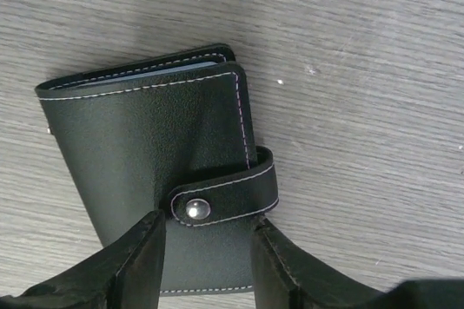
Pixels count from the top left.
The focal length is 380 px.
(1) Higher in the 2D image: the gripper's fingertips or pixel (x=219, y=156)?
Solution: Pixel (x=219, y=156).
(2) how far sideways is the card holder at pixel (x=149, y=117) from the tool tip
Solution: Left: 0.8 inches.
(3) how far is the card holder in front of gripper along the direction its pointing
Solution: ~0.7 inches.
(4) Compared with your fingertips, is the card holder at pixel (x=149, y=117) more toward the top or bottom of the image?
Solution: Top.
